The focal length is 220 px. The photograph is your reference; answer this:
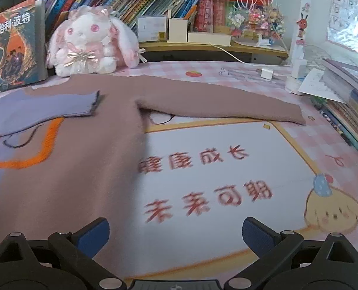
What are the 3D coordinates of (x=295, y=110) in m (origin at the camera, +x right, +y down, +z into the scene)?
(0.215, -0.068, 0.364)

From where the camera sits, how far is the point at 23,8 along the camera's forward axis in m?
0.360

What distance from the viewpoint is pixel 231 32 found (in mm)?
591

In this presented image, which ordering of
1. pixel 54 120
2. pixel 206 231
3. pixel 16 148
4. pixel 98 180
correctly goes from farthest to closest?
pixel 54 120 → pixel 16 148 → pixel 98 180 → pixel 206 231

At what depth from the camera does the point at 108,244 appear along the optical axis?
162mm

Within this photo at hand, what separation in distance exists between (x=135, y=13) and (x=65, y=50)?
0.224 metres

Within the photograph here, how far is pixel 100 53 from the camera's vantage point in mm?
444

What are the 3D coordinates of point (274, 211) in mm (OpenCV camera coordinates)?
(96, 65, 199)

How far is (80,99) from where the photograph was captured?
1.114ft

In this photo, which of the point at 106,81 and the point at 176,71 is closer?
the point at 106,81

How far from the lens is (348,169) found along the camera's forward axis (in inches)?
9.96

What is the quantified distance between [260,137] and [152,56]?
39.9 centimetres

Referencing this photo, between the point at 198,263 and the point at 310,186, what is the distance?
6.51 inches

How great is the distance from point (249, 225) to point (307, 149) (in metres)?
0.227

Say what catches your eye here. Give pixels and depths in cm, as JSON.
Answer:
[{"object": "brown sleeve", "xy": [220, 104], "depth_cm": 35.7}, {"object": "bare pink checked mat", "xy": [241, 160], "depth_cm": 25.7}]

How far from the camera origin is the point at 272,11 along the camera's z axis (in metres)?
0.551

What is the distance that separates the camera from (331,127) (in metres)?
0.341

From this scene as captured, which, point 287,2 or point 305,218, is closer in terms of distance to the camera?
point 305,218
